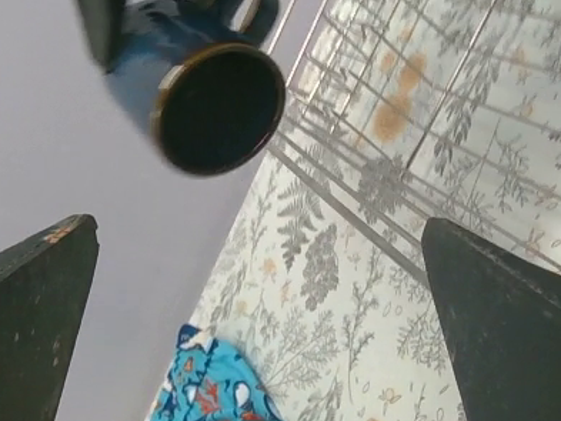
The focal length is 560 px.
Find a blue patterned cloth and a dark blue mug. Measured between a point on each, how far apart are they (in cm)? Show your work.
Blue patterned cloth: at (226, 406), depth: about 51.6 cm
Dark blue mug: at (191, 77), depth: about 22.5 cm
Gap across the image: about 25.9 cm
Depth gap = 51.6 - 22.5 = 29.1 cm
Total distance = sqrt(gap across the image^2 + depth gap^2) = sqrt(25.9^2 + 29.1^2) = 39.0 cm
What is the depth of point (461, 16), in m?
0.425
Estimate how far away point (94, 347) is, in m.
0.662
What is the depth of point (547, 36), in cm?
35.1
